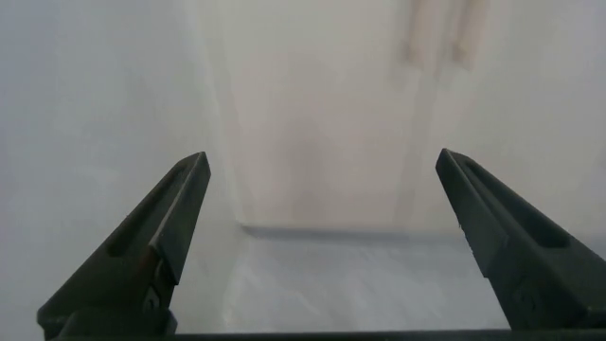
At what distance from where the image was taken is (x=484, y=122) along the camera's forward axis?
0.620 m

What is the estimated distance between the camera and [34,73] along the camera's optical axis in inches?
12.08

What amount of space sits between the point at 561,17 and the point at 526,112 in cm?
17.0

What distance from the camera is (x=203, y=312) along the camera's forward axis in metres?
0.699

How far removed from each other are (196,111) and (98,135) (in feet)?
0.772

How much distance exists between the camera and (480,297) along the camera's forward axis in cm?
80.7

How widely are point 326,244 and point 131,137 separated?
65.0 centimetres

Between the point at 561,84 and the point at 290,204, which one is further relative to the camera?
the point at 290,204

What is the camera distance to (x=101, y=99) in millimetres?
388

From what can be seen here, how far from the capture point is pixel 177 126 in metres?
0.551

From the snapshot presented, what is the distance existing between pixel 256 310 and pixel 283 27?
2.135 ft

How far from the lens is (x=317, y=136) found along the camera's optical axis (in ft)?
2.165

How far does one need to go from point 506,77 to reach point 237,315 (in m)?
0.781

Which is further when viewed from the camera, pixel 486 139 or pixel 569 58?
pixel 486 139

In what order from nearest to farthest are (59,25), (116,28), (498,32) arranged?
(59,25) → (116,28) → (498,32)

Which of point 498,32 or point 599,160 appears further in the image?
point 599,160

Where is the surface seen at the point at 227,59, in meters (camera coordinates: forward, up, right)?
(0.565, 0.213, -0.137)

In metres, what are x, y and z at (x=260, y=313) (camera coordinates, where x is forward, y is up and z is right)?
(0.774, -0.346, -0.105)

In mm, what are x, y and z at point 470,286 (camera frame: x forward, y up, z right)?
(834, -302, 456)

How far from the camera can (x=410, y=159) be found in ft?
2.247

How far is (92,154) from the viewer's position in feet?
1.249

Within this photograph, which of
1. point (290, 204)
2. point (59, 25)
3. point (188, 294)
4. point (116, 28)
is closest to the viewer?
point (59, 25)

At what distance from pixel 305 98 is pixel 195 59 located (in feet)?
0.712
